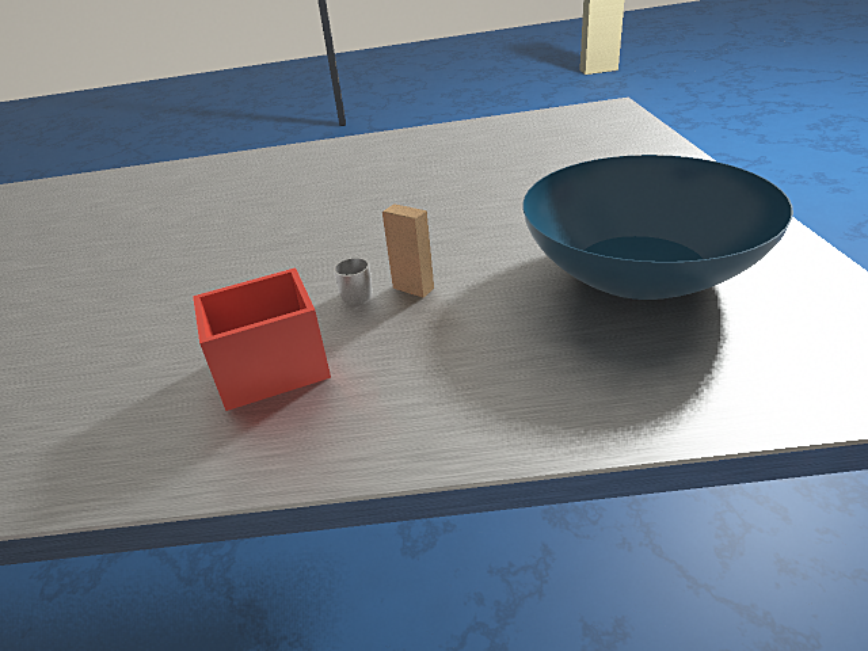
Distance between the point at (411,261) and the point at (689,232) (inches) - 10.8 inches
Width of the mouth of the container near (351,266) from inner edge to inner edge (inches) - 1.2 inches
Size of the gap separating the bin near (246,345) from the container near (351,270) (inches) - 1.9 inches
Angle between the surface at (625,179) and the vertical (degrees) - 29°
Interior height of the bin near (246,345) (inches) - 2.5 inches
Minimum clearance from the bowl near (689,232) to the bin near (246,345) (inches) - 7.9 inches
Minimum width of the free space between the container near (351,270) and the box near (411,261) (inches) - 0.8 inches
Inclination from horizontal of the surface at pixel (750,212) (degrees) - 57°
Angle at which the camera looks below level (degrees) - 36°
